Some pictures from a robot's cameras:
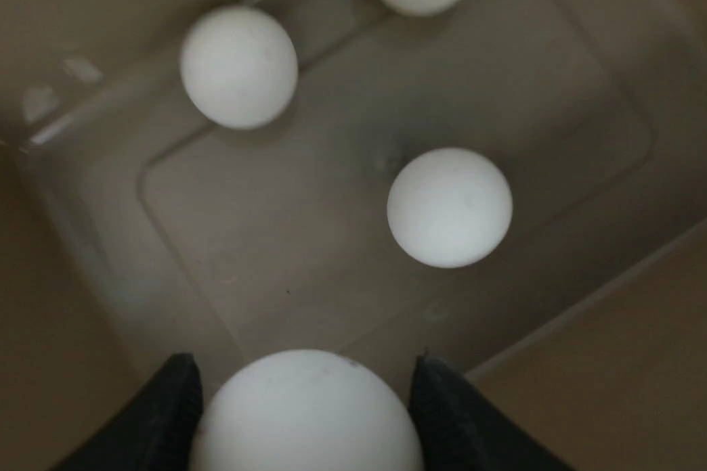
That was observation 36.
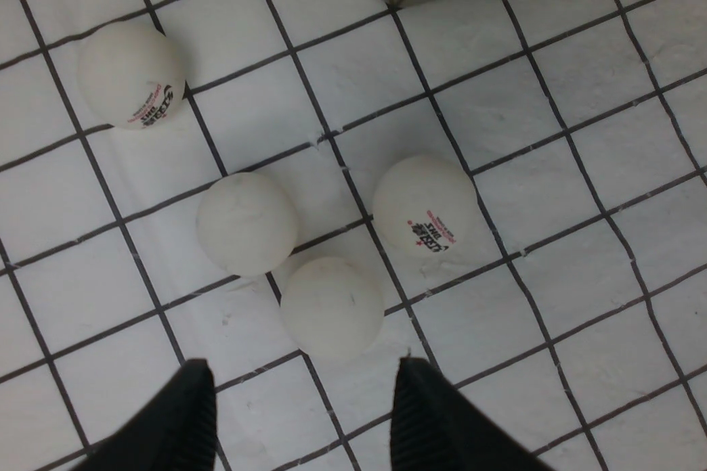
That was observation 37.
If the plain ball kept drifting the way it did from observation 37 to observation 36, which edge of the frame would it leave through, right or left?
right
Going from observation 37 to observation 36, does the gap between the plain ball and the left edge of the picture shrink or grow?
grow
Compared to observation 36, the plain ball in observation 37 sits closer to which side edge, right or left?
left
